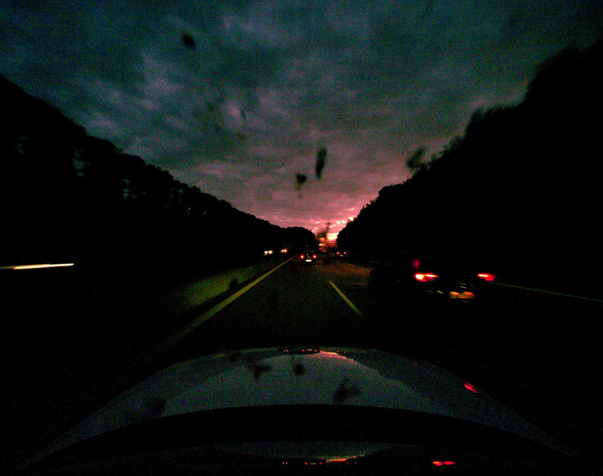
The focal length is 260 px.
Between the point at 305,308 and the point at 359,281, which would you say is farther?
the point at 359,281

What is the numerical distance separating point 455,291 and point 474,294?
0.26 m

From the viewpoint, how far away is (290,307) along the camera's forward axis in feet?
21.9

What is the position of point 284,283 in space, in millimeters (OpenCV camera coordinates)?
(-779, 2038, 11334)

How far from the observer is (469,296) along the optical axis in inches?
165

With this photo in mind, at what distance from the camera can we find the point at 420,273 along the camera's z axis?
5.40 metres

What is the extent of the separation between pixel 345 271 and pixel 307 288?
8537 mm

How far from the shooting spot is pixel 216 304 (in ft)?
23.1

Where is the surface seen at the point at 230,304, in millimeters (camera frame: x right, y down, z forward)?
(-2004, 1834, 7035)

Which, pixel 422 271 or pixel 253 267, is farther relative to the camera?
pixel 253 267

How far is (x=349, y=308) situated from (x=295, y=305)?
147 centimetres

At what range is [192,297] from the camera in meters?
6.84

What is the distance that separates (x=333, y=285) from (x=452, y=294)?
6.53m

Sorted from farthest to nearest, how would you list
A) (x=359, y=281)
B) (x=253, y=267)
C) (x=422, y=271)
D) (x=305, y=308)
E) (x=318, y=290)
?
(x=253, y=267) → (x=359, y=281) → (x=318, y=290) → (x=305, y=308) → (x=422, y=271)

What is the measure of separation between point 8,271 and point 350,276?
84.7 ft

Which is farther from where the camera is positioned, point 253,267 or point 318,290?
point 253,267

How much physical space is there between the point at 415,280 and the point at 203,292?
19.2 ft

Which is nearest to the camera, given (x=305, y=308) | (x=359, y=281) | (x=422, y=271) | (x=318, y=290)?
(x=422, y=271)

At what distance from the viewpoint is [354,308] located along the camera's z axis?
653cm

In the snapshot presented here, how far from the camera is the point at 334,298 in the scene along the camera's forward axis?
310 inches

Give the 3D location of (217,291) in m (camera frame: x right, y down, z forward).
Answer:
(-2.86, 1.82, 8.56)

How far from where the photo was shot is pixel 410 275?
576 centimetres

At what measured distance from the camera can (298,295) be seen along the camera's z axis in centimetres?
843
